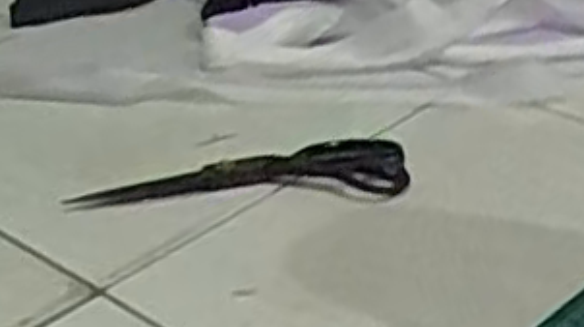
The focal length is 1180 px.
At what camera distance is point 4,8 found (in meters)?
1.17

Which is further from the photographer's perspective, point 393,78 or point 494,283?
point 393,78

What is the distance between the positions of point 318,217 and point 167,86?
23.7 centimetres

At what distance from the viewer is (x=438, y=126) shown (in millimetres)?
926

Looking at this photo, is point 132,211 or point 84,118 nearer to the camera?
point 132,211

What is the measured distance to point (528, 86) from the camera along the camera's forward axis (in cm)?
100.1

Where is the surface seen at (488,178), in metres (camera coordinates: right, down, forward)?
(0.141, 0.011, 0.859)

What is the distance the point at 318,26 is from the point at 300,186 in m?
0.29

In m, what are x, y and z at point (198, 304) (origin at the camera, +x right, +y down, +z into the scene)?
(-0.058, 0.088, 0.731)

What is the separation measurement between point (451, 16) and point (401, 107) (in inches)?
6.69

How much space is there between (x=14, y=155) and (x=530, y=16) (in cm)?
48.9

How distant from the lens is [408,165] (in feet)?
2.84

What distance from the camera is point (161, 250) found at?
0.78m

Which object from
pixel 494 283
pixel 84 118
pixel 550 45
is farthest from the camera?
pixel 550 45

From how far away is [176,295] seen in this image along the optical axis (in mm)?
741

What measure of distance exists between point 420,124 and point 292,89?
115 mm

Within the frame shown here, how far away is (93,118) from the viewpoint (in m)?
0.96

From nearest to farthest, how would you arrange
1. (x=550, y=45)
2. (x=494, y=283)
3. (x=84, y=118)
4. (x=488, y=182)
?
(x=494, y=283) → (x=488, y=182) → (x=84, y=118) → (x=550, y=45)

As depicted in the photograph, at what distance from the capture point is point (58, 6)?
114.4 centimetres

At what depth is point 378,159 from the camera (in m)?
0.86

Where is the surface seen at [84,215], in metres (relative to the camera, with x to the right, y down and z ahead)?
(-0.144, 0.036, 0.811)

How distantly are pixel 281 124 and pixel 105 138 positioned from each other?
0.15m

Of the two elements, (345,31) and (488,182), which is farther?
(345,31)
